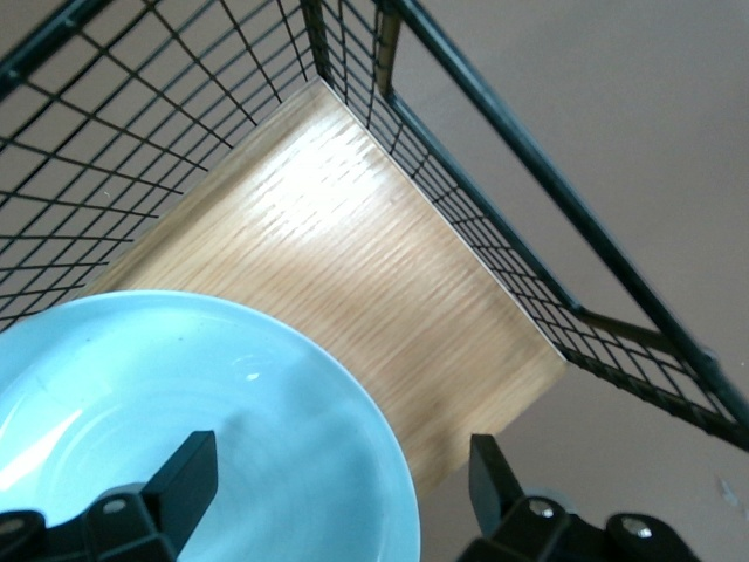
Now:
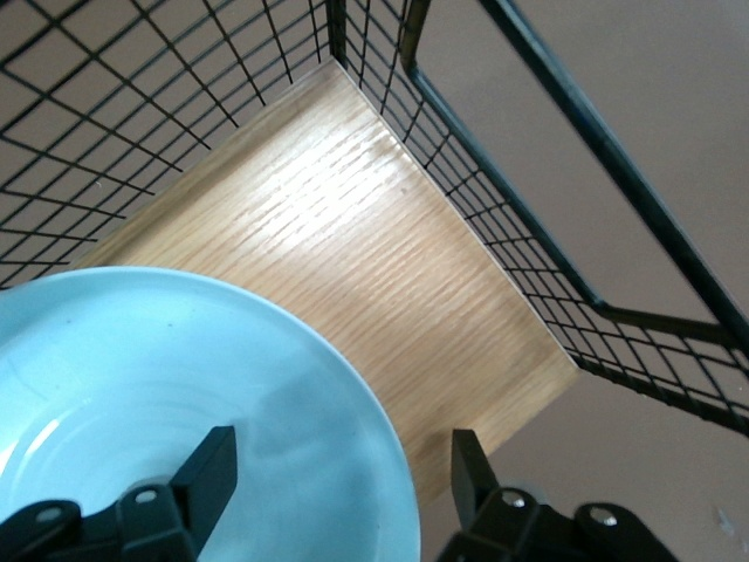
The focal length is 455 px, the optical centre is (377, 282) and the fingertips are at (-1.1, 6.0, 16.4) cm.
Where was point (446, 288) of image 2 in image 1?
[437, 292]
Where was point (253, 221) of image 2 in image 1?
[251, 238]
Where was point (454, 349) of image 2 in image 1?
[448, 349]
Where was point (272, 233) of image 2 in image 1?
[270, 248]
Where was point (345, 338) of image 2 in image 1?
[344, 343]
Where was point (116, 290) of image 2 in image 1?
[128, 311]
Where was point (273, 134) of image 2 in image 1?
[265, 153]
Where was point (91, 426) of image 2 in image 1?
[115, 434]
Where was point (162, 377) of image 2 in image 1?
[178, 386]
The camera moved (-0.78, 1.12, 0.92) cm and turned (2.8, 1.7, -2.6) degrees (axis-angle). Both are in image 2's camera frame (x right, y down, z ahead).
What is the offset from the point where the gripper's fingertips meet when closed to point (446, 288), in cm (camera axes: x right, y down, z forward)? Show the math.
Same point in image 1: (437, 292)
Lens distortion: small
Without the rotation = (437, 292) rotated by (-2.8, -1.7, 2.6) degrees = (422, 317)
Disparity in y = 317 − 288 = 29 px
Pixels from centre = 317 − 282 = 35 px
Depth = (focal length × move down − pixels from centre × move ahead) / disparity = (455 × 1.12 − 35 × 0.92) / 29 = (509.6 − 32.2) / 29 = 477.4 / 29 = 16.5 cm
Right of the camera = (x − centre x) × depth / focal length = (446 − 377) × 16.5 / 455 = 2.5 cm
Down from the camera = (y − centre y) × depth / focal length = (288 − 282) × 16.5 / 455 = 0.2 cm
Offset = (right, down, depth) − fingertips = (2.5, 0.2, 16.5) − (-1.1, 6.0, 16.4) = (3.6, -5.8, 0.1) cm
Would closing now pinch that exact spot? no
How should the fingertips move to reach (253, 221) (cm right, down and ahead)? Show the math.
Same point in image 1: (251, 238)
Lens distortion: small
Without the rotation = (251, 238) rotated by (-2.8, -1.7, 2.6) degrees = (238, 254)
Disparity in y = 254 − 221 = 33 px
Pixels from centre = 254 − 282 = -28 px
Depth = (focal length × move down − pixels from centre × move ahead) / disparity = (455 × 1.12 − (-28) × 0.92) / 33 = (509.6 − (-25.76)) / 33 = 535.36 / 33 = 16.2 cm
Right of the camera = (x − centre x) × depth / focal length = (253 − 377) × 16.2 / 455 = -4.4 cm
Down from the camera = (y − centre y) × depth / focal length = (221 − 282) × 16.2 / 455 = -2.2 cm
Offset = (right, down, depth) − fingertips = (-4.4, -2.2, 16.2) − (-1.1, 6.0, 16.4) = (-3.3, -8.2, -0.2) cm
Would closing now pinch that exact spot? no
